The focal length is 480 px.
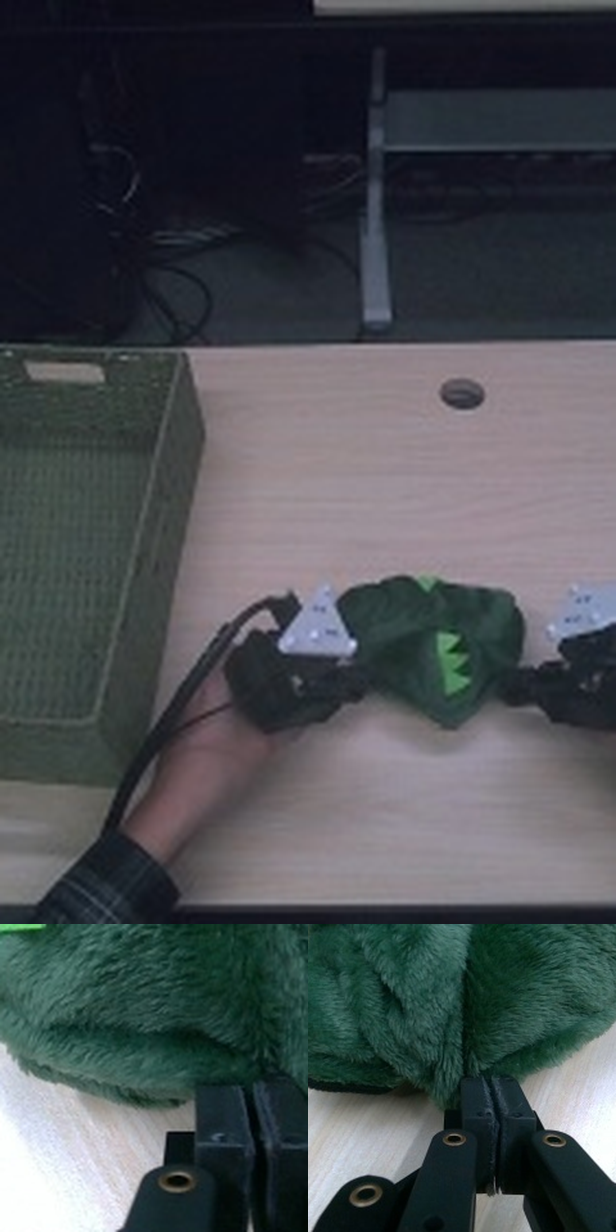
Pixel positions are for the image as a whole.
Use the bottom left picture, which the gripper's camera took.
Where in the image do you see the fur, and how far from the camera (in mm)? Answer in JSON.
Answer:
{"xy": [278, 940], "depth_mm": 92}

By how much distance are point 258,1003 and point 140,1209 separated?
4.6cm

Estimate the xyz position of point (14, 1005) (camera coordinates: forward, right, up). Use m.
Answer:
(0.104, -0.030, 0.015)

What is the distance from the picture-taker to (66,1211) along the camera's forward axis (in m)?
0.12

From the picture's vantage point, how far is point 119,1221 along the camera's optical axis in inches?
4.65

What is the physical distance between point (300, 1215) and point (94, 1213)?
0.06 m

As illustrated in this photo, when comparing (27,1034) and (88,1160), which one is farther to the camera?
(88,1160)

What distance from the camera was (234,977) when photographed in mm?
97

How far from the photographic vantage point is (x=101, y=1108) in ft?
0.44

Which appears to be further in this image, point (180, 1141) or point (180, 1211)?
point (180, 1141)

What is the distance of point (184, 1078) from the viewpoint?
9.0 centimetres

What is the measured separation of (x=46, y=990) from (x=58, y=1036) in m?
0.01

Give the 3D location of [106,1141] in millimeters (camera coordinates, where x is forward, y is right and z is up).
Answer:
(129, -13, -17)

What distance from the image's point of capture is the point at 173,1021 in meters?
0.10

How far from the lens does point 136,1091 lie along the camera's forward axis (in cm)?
10.1

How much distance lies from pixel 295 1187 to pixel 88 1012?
0.06 meters

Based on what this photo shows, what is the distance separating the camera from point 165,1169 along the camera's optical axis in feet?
0.23

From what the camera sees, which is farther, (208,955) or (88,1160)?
(88,1160)
